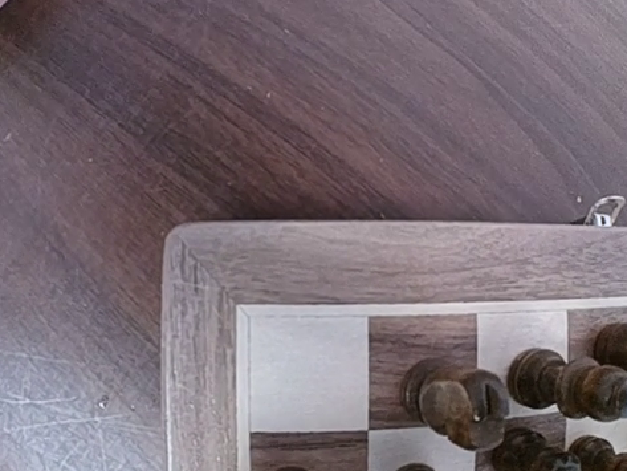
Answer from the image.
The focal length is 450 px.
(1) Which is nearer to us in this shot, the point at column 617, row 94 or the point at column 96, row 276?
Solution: point at column 96, row 276
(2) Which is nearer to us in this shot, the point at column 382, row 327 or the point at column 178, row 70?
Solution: point at column 382, row 327
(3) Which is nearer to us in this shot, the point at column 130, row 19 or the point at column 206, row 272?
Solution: point at column 206, row 272
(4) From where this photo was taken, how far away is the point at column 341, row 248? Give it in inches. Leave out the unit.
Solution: 4.6
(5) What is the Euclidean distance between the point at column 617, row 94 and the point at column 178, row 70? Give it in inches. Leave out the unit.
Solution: 7.3
